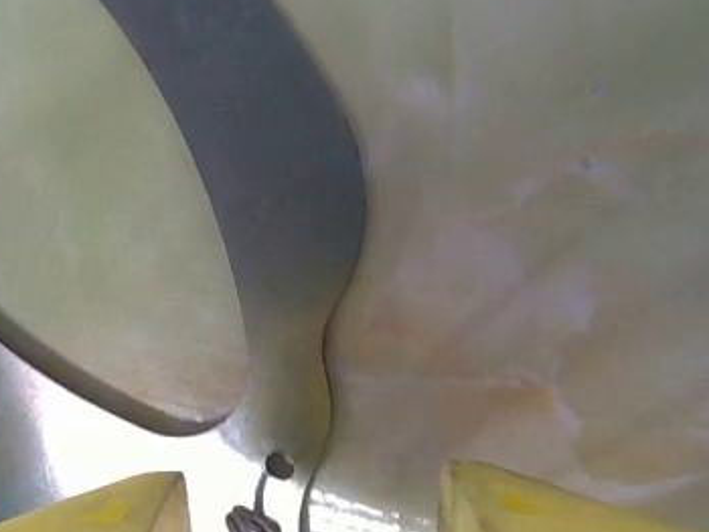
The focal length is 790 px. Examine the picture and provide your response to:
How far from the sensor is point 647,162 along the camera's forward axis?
93 mm

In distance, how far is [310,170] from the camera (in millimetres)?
104

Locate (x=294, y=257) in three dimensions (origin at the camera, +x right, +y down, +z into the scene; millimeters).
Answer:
(-8, -1, 107)

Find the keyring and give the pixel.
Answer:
[254, 94]

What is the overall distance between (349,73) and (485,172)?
2.1 centimetres

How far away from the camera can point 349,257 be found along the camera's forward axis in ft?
0.343

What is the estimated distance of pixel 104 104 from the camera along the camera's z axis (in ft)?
0.362

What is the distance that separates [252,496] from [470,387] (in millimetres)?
36

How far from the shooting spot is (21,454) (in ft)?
0.414

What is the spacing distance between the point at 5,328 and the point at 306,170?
0.188ft

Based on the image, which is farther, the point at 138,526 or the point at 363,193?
the point at 363,193

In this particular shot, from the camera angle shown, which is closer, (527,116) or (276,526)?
(527,116)

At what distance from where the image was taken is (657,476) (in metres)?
0.099

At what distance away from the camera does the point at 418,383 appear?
10.5 centimetres

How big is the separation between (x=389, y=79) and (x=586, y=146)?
0.082 feet

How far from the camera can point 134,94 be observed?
10.9 centimetres

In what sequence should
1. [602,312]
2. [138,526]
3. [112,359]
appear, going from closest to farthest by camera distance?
1. [138,526]
2. [602,312]
3. [112,359]

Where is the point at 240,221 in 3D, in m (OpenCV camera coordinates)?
(-0.016, -0.006, 0.108)
